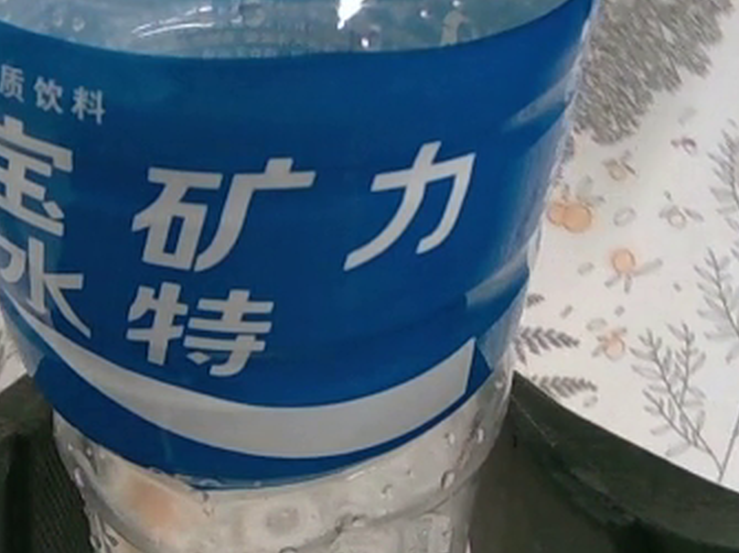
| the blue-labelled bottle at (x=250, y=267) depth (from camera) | 0.066 metres |
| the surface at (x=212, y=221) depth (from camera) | 0.064 metres |
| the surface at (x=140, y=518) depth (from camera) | 0.096 metres |
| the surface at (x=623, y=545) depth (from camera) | 0.073 metres |
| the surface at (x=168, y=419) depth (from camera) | 0.077 metres |
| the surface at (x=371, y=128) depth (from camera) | 0.063 metres |
